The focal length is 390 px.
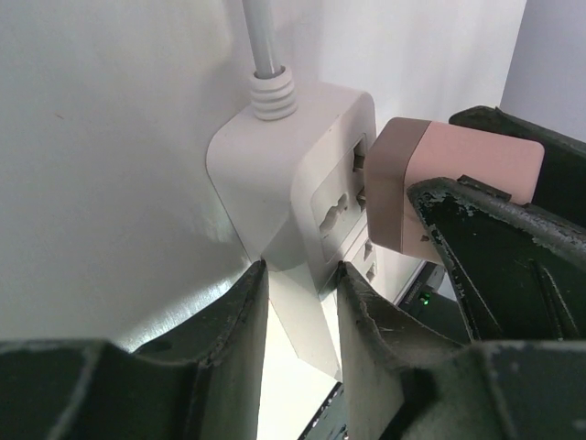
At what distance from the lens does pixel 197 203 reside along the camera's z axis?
118 mm

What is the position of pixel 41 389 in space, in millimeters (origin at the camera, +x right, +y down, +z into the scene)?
(-20, 14, 32)

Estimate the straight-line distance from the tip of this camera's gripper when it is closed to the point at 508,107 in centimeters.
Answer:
50.5

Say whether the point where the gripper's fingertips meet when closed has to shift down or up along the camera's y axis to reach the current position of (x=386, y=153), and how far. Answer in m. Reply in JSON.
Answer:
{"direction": "up", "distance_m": 0.036}

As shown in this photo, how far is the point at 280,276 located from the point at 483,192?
74 mm

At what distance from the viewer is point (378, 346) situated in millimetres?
70

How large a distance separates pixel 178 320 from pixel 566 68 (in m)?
0.54

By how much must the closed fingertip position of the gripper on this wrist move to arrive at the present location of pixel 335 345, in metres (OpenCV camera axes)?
(0.014, 0.032, 0.007)

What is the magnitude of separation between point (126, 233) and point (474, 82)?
1.115ft

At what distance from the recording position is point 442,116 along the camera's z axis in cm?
29.4

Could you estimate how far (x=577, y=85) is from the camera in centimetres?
46.3

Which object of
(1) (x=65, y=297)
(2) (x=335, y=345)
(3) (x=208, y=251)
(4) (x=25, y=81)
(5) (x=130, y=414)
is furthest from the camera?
(2) (x=335, y=345)

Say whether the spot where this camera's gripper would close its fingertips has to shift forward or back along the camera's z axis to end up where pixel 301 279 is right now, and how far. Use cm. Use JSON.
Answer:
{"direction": "back", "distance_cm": 1.8}

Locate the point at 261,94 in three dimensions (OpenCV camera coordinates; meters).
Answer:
(-0.008, -0.034, 0.106)

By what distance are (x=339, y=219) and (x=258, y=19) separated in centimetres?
6.3

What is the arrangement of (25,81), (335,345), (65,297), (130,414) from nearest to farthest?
(130,414) → (25,81) → (65,297) → (335,345)

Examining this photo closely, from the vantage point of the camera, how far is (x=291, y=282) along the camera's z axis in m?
0.14

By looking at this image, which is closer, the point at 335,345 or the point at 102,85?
the point at 102,85

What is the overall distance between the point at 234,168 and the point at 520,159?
0.07m

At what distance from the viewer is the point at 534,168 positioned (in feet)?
0.32

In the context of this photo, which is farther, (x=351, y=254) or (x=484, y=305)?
(x=351, y=254)

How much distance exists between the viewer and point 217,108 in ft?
0.37

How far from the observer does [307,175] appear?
0.10 m

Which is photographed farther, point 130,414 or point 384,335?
point 384,335

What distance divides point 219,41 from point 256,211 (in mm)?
47

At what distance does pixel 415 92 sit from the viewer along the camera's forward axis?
9.15 inches

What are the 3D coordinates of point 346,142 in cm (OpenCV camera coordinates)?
(1.6, -2.3, 11.5)
